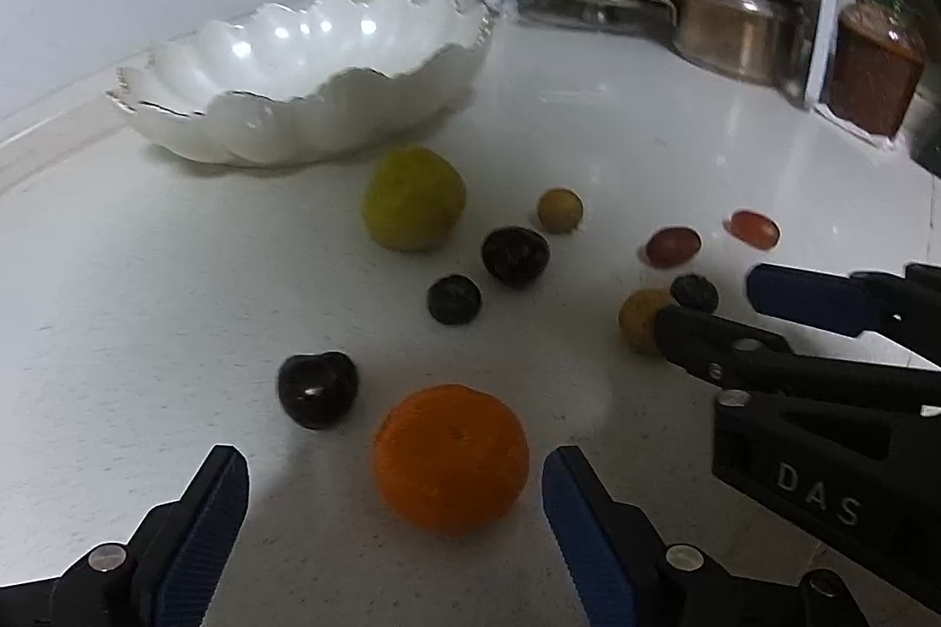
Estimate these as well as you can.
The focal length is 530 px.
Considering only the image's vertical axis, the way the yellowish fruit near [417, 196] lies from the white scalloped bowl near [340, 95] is down.
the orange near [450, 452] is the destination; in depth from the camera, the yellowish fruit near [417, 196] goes closer
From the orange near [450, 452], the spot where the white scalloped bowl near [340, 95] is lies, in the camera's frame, 1.7 inches left, 5.9 inches up and 4.8 inches forward.
